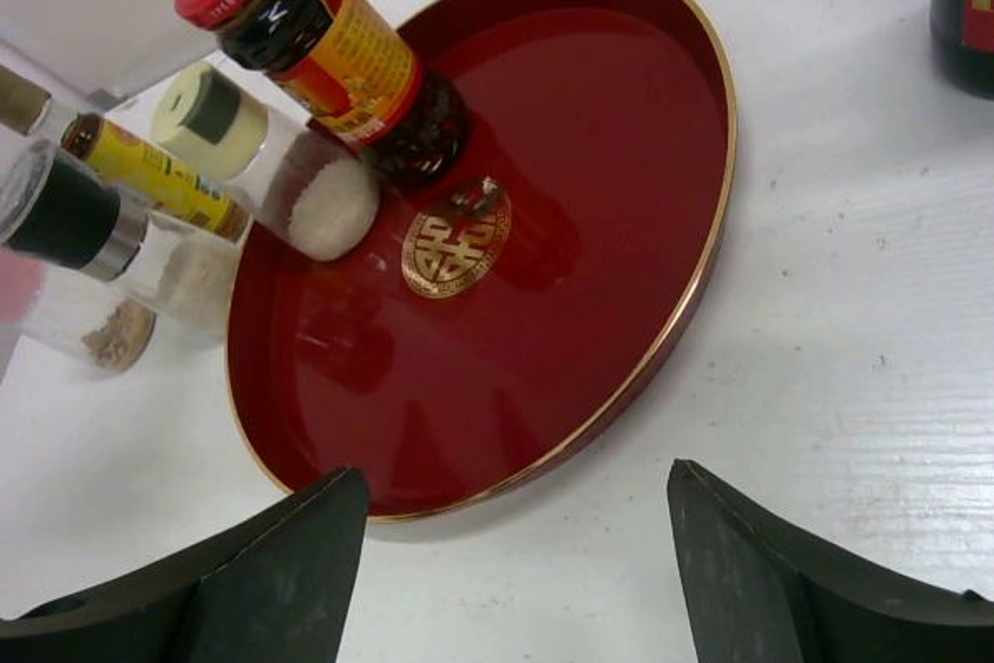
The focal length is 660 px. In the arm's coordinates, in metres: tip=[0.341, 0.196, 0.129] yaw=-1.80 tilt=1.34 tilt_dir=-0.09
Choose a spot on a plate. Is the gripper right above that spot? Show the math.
Plate: pixel (447, 360)
Where the gripper would land: (682, 554)
Gap right in the picture: about -0.102 m
Gap up in the picture: about 0.102 m
Picture right, in the arm's axes = (cos(yaw), sin(yaw)) = (cos(-1.80), sin(-1.80)) = (-0.227, -0.974)
Picture up, in the arm's axes = (-sin(yaw), cos(yaw)) = (0.974, -0.227)
Move = gap right * picture right + gap up * picture up = -0.102 * (-0.227, -0.974) + 0.102 * (0.974, -0.227) = (0.123, 0.076) m
New position = tip + move = (0.341, 0.196) + (0.123, 0.076) = (0.464, 0.272) m
Length of the move = sqrt(0.123^2 + 0.076^2) = 0.145 m
Lined up (within 0.02 m)? 0.145 >= 0.02, so no
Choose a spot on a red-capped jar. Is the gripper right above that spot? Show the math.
Red-capped jar: pixel (318, 39)
Where the gripper would land: (682, 554)
Gap right in the picture: about -0.099 m
Gap up in the picture: about 0.213 m
Picture right, in the arm's axes = (cos(yaw), sin(yaw)) = (cos(-1.80), sin(-1.80)) = (-0.227, -0.974)
Picture up, in the arm's axes = (-sin(yaw), cos(yaw)) = (0.974, -0.227)
Move = gap right * picture right + gap up * picture up = -0.099 * (-0.227, -0.974) + 0.213 * (0.974, -0.227) = (0.230, 0.048) m
New position = tip + move = (0.341, 0.196) + (0.230, 0.048) = (0.571, 0.244) m
Length of the move = sqrt(0.230^2 + 0.048^2) = 0.235 m
Lined up (within 0.02 m)? 0.235 >= 0.02, so no
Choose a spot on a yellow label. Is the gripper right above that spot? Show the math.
Yellow label: pixel (128, 161)
Where the gripper would land: (682, 554)
Gap right in the picture: about -0.287 m
Gap up in the picture: about 0.252 m
Picture right, in the arm's axes = (cos(yaw), sin(yaw)) = (cos(-1.80), sin(-1.80)) = (-0.227, -0.974)
Picture up, in the arm's axes = (-sin(yaw), cos(yaw)) = (0.974, -0.227)
Move = gap right * picture right + gap up * picture up = -0.287 * (-0.227, -0.974) + 0.252 * (0.974, -0.227) = (0.311, 0.222) m
New position = tip + move = (0.341, 0.196) + (0.311, 0.222) = (0.652, 0.418) m
Length of the move = sqrt(0.311^2 + 0.222^2) = 0.382 m
Lined up (within 0.02 m)? 0.382 >= 0.02, so no
